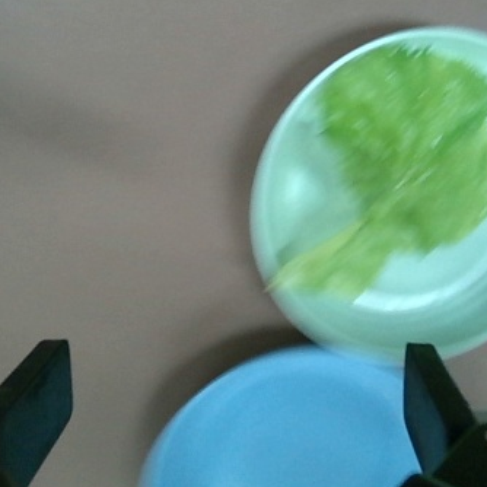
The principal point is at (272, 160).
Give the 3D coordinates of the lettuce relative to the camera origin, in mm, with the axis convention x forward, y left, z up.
[321, -76, 28]
